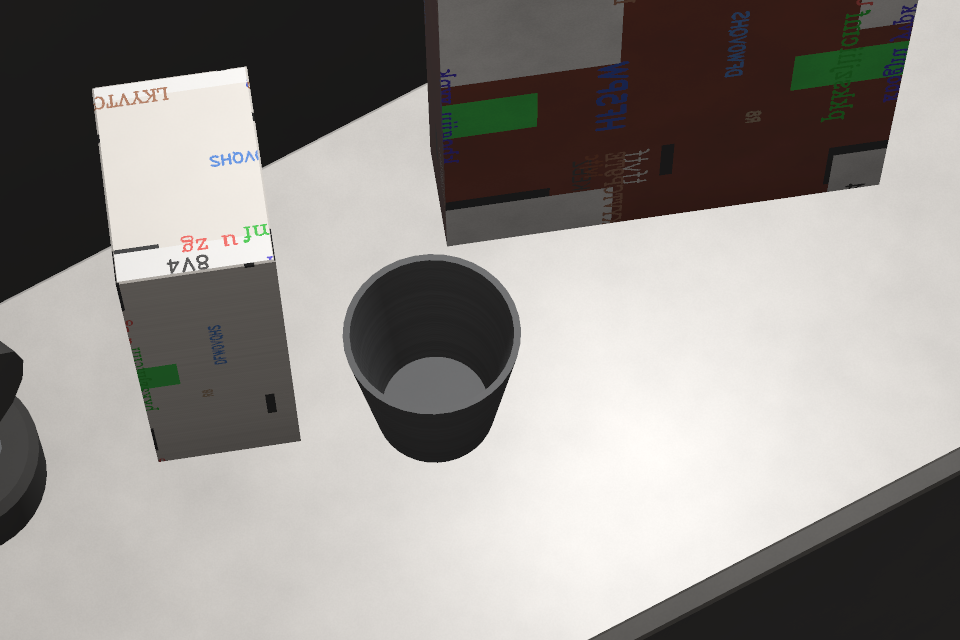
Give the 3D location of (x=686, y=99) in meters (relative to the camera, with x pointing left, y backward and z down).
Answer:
(-0.090, -1.404, -0.096)

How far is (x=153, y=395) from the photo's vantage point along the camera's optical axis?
1.383 meters

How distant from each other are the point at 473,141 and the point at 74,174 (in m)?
0.276

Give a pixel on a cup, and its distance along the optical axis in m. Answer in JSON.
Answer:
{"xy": [432, 353], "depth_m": 1.461}

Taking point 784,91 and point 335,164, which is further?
point 335,164

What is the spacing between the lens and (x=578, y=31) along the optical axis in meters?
1.339

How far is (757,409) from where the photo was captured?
145.4 centimetres

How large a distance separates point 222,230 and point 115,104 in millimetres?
75

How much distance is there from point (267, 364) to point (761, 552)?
43.6cm

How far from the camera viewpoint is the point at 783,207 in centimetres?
150.0

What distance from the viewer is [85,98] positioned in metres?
1.548

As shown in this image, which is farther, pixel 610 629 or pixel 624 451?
pixel 624 451

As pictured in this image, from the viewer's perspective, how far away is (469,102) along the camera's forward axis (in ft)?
4.519

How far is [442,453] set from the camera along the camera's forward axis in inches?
56.32

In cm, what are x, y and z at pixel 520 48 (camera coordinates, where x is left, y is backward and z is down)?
(-1.7, -134.4, -11.3)

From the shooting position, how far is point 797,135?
1.449 metres

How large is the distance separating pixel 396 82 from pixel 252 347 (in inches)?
14.77

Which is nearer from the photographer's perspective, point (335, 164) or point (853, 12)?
point (853, 12)
